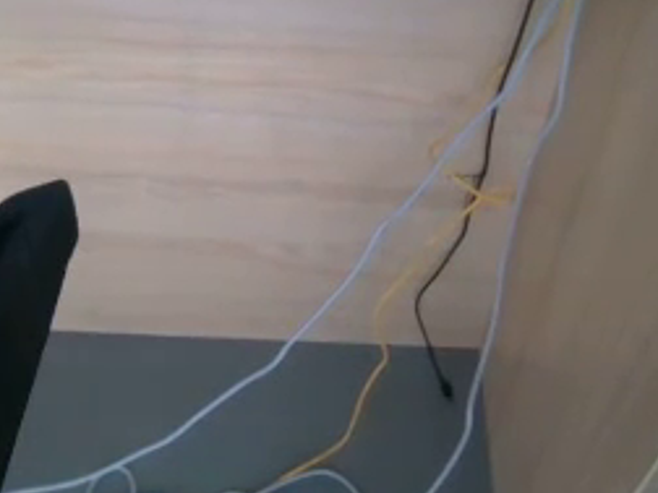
[INFO] nearer the camera, pixel (218, 136) or pixel (236, 423): Pixel (218, 136).
[INFO] measured depth of pixel (345, 288): 120.0 cm.
[INFO] depth reading for pixel (400, 267): 117.2 cm.
[INFO] pixel (463, 225) camera distance: 110.9 cm.
[INFO] pixel (100, 309) z-depth: 125.5 cm.
[INFO] depth reading for pixel (142, 486): 113.9 cm.
